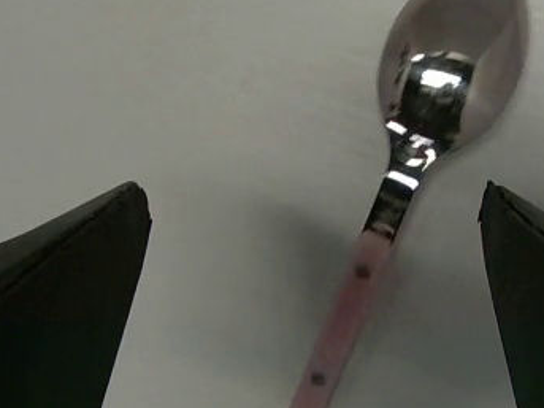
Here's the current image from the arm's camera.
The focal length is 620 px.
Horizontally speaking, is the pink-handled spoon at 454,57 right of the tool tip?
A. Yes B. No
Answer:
A
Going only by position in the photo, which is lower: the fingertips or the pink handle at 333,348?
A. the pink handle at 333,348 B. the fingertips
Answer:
A
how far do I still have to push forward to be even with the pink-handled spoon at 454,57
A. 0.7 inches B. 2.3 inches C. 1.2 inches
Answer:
B
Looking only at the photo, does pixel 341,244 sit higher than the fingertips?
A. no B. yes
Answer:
A
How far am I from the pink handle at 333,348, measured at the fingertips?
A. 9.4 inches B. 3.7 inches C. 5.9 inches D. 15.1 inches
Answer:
B
